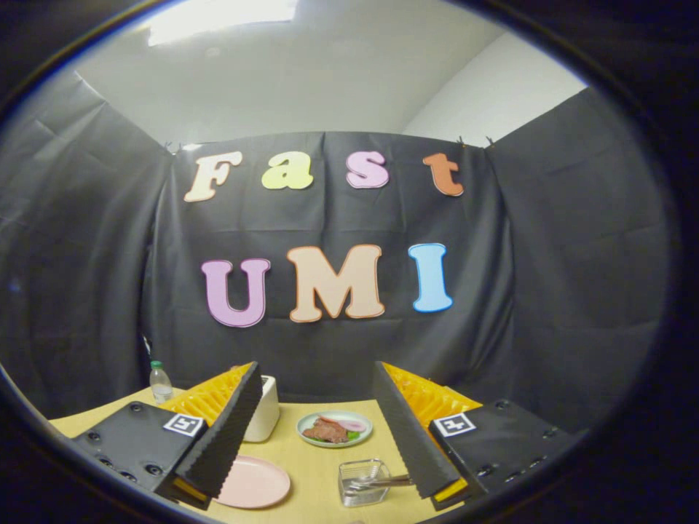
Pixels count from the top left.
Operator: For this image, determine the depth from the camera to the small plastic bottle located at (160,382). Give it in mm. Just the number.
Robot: 396
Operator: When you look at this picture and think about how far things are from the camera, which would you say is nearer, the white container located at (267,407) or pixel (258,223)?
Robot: white container located at (267,407)
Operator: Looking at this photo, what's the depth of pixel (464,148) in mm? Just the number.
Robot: 956
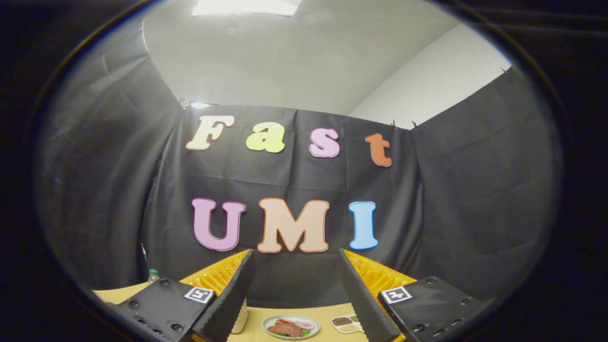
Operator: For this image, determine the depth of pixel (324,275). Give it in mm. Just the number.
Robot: 700
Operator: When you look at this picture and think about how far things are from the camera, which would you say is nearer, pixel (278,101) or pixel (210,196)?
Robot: pixel (210,196)
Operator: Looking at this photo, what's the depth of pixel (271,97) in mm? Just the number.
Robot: 2252
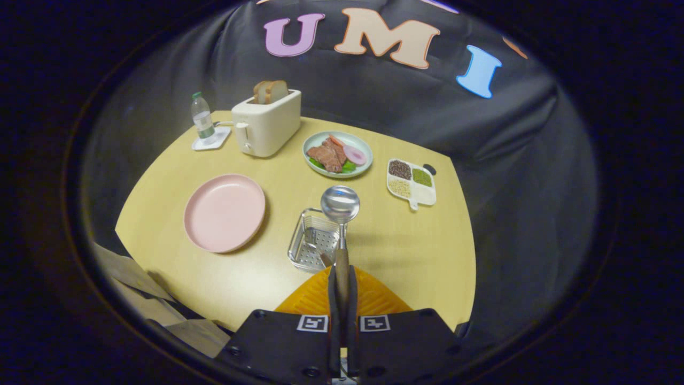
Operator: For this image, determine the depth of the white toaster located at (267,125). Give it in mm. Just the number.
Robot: 366
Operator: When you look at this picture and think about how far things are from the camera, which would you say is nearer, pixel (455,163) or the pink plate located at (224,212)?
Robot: pink plate located at (224,212)
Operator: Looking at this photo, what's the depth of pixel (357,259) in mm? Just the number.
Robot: 337
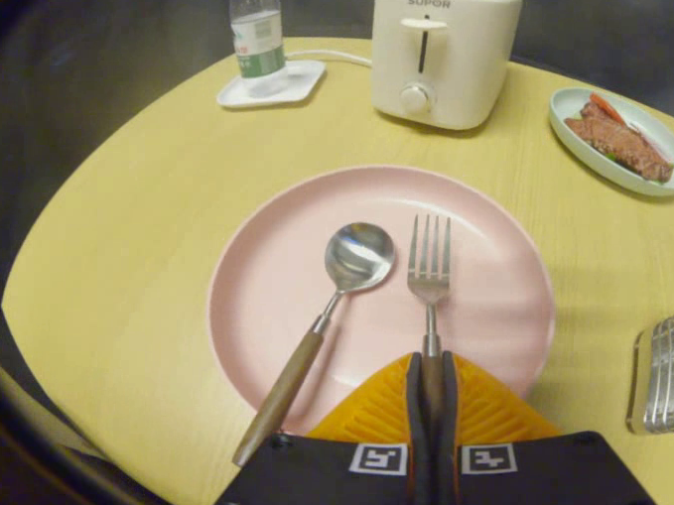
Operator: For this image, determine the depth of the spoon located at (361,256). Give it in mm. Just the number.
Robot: 224
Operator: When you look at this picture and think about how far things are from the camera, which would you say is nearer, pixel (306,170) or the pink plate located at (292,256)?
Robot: pink plate located at (292,256)
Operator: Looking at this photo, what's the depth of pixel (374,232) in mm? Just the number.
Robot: 231
